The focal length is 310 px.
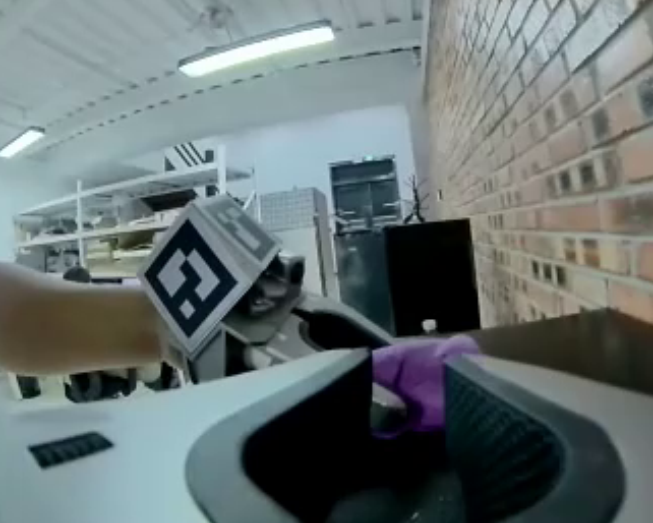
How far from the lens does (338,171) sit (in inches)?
159.89

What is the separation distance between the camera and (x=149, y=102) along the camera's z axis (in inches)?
118.12

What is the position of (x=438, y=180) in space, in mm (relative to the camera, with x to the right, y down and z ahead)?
(935, -677, 2397)

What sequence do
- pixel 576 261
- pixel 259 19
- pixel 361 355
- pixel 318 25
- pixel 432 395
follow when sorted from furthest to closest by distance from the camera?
pixel 259 19 > pixel 318 25 > pixel 576 261 > pixel 432 395 > pixel 361 355

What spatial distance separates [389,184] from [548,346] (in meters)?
3.915

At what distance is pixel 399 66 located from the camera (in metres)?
2.515

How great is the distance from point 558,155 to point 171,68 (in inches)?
135.10

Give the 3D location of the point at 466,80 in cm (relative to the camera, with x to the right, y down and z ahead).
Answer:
(50.9, -67.5, 93.1)

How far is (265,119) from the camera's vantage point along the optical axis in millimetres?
3061

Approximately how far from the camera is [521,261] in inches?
27.79

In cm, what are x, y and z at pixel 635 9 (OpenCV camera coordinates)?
(31.3, -25.5, 14.5)

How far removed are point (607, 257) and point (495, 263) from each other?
2.303ft

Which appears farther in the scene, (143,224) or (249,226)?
(143,224)

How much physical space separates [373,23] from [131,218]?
10.189ft

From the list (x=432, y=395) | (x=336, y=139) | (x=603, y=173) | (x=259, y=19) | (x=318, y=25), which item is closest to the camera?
(x=432, y=395)

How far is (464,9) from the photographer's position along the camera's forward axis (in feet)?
2.409

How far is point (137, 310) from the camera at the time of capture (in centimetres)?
23.8

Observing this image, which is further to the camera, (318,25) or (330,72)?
(330,72)

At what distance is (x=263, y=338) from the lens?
0.624ft

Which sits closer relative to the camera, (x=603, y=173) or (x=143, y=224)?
(x=603, y=173)

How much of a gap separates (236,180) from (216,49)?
1.332 m

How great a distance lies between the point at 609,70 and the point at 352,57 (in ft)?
9.777

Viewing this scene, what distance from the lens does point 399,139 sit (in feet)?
12.797
